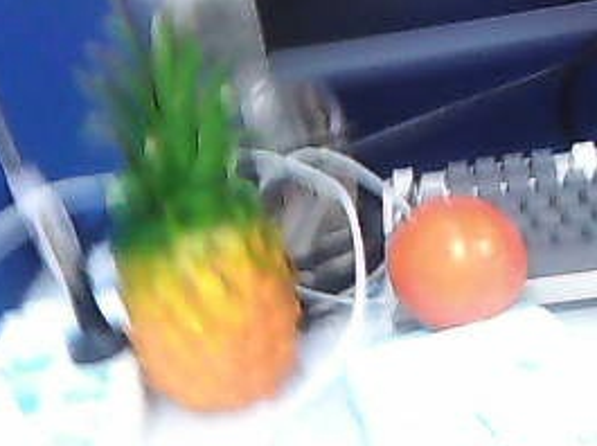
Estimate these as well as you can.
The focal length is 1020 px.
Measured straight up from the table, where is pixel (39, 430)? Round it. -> 3 centimeters
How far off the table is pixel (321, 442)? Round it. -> 0 centimeters
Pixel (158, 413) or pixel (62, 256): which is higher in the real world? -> pixel (62, 256)
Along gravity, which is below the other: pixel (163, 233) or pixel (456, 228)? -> pixel (456, 228)
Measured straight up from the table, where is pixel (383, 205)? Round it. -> 6 centimeters
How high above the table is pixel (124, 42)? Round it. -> 21 centimeters
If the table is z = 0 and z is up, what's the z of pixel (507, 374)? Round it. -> 4 centimeters
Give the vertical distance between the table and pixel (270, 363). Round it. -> 3 centimeters
